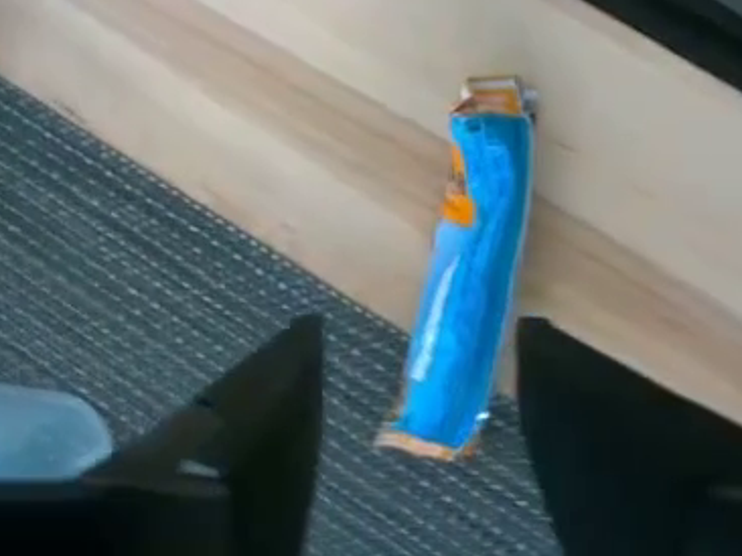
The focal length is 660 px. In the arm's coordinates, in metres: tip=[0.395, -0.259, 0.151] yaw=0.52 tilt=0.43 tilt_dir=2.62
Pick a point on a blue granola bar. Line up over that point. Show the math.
Blue granola bar: at (473, 272)
Going straight down, the gripper lands at: (465, 295)
Gap right in the image ≈ 0.002 m
Gap up in the image ≈ 0.007 m
Image right, in the arm's axes = (cos(yaw), sin(yaw)) = (cos(0.52), sin(0.52)) = (0.868, 0.497)
Image up, in the arm's axes = (-sin(yaw), cos(yaw)) = (-0.497, 0.868)
Move = gap right × image right + gap up × image up = 0.002 × (0.868, 0.497) + 0.007 × (-0.497, 0.868) = (-0.002, 0.007) m
Goal = tip + move = (0.395, -0.259) + (-0.002, 0.007) = (0.393, -0.252) m
Distance to move = √((-0.002)² + 0.007²) = 0.007 m
Lined up to begin with (within 0.02 m)? 0.007 < 0.02, so yes
